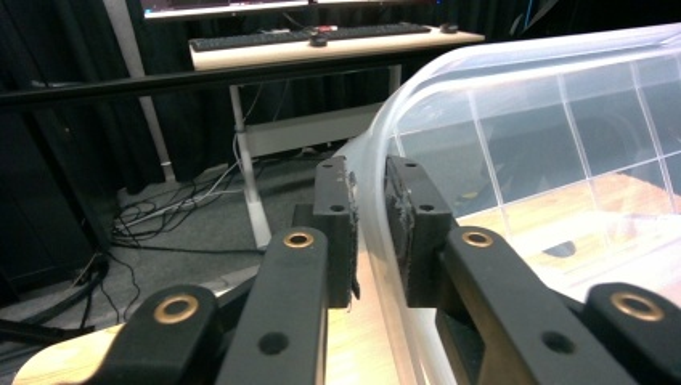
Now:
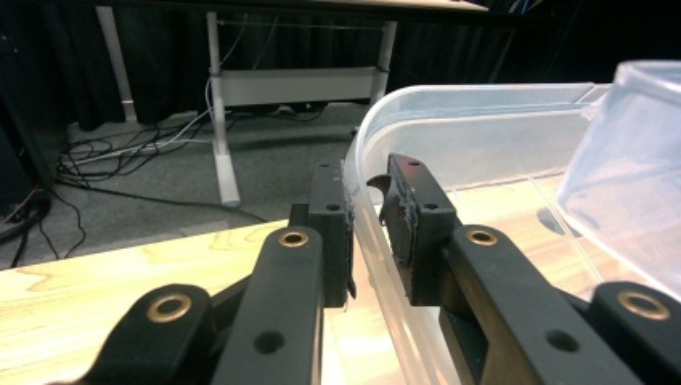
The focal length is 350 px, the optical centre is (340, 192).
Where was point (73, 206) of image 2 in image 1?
[127, 265]
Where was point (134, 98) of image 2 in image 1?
[171, 160]
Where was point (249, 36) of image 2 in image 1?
[267, 90]
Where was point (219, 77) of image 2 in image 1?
[243, 133]
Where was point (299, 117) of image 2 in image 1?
[322, 157]
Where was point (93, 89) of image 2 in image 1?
[137, 156]
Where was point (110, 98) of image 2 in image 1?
[151, 163]
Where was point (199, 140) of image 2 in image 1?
[232, 190]
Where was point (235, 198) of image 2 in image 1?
[269, 241]
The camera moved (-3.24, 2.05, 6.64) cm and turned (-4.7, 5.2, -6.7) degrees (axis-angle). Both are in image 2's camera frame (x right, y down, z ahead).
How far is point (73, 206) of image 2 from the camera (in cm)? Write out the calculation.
In image 1: (127, 265)
Lens distortion: small
Corrected for the turn = (127, 265) rotated by (4.7, -5.2, 6.7) degrees = (78, 211)
Parallax in x = 78 - 73 = 5 px, too small to triangulate
Estimated depth ≈ 123.2 cm
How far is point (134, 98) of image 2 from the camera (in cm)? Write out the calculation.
In image 1: (171, 160)
Lens distortion: small
Corrected for the turn = (171, 160) rotated by (4.7, -5.2, 6.7) degrees = (134, 106)
Parallax in y = 106 - 98 = 8 px, too small to triangulate
Estimated depth ≈ 165.9 cm
